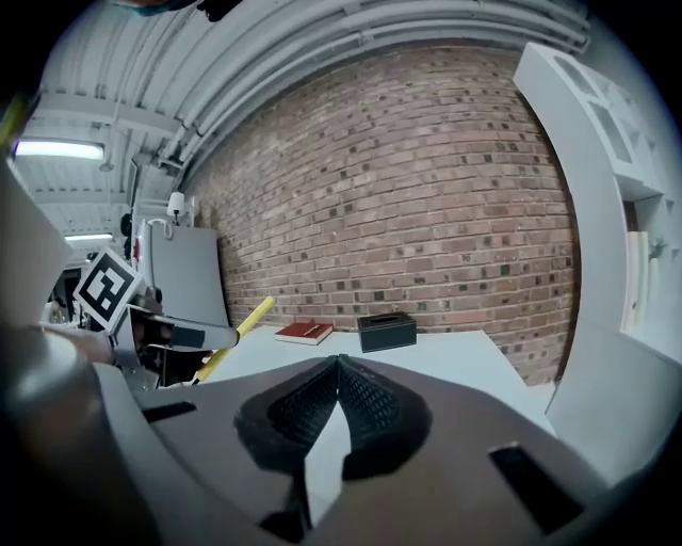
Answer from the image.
Say how much deeper point (x=302, y=206) sits than point (x=452, y=332). Use cm. Digits only. 22.3
Measure point (x=307, y=290) to point (x=340, y=209), straight line. Use cm. Digits only. 43.4
What's the camera's distance to point (x=340, y=209), in cm? Digits only. 71.2
depth from camera for point (x=307, y=290)
Use cm. Digits only. 82.3
I want to know how far point (x=212, y=257) is from the camera. Use cm. Digits only. 100.6
What's the distance to point (x=399, y=230) from the camera position, in cm? Digits only. 62.5
